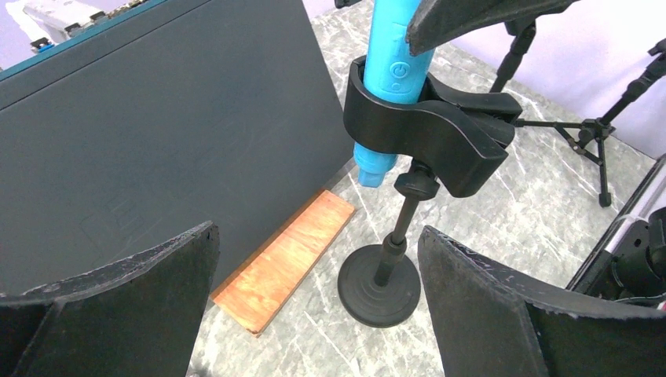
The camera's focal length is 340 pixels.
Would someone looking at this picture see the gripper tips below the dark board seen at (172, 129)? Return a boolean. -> True
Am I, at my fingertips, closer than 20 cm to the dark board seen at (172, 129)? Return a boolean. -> False
